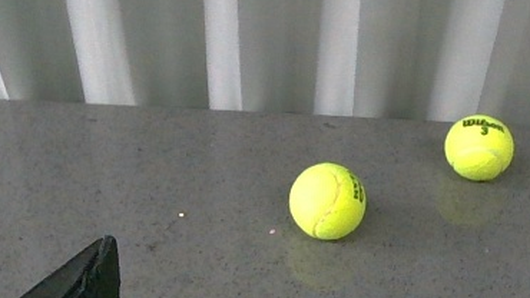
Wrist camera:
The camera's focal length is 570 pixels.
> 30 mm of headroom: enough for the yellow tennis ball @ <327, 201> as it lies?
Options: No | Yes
No
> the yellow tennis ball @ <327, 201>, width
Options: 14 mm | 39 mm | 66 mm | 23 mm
66 mm
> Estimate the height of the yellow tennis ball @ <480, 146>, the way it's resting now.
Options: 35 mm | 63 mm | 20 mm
63 mm
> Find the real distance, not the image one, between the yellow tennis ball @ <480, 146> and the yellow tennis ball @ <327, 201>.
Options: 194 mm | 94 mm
194 mm
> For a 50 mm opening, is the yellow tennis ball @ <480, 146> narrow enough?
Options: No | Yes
No
